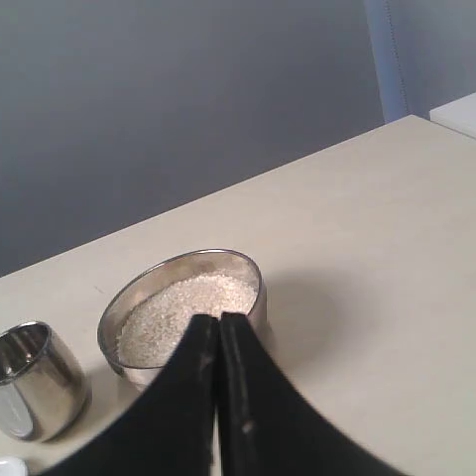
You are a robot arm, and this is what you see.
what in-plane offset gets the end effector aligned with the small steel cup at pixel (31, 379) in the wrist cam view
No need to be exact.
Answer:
Translate 14 cm to the left and 17 cm down.
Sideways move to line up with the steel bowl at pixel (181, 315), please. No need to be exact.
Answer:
Maybe 3 cm to the left.
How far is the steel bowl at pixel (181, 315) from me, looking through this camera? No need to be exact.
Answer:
Somewhere near 42 cm.
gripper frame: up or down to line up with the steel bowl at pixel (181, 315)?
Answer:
In the gripper's frame, the vertical direction toward the steel bowl at pixel (181, 315) is down.
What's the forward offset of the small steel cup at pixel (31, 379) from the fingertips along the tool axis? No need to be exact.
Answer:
20 cm more.
